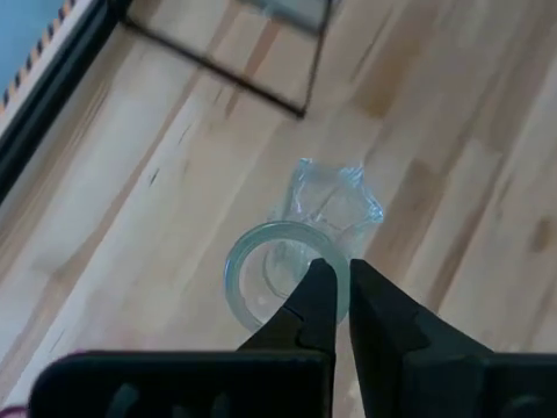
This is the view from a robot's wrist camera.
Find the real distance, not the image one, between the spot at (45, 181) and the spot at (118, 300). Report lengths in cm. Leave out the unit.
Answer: 12.9
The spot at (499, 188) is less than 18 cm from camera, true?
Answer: No.
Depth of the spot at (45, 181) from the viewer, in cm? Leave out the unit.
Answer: 36.4
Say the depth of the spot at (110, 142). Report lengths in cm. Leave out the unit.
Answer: 36.8
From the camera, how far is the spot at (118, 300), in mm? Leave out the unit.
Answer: 352
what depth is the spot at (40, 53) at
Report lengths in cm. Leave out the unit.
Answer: 36.4
